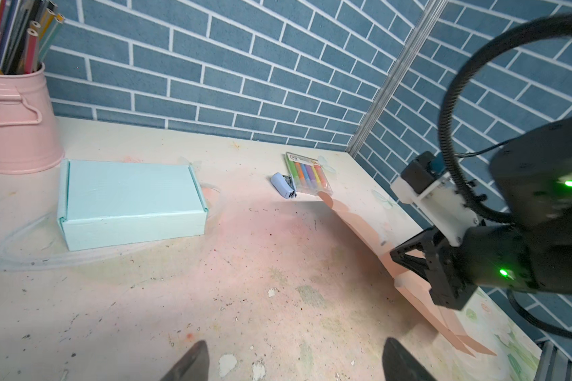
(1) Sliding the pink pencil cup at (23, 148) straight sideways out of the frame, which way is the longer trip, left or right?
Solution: right
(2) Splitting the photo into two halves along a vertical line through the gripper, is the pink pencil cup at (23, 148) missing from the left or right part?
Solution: right
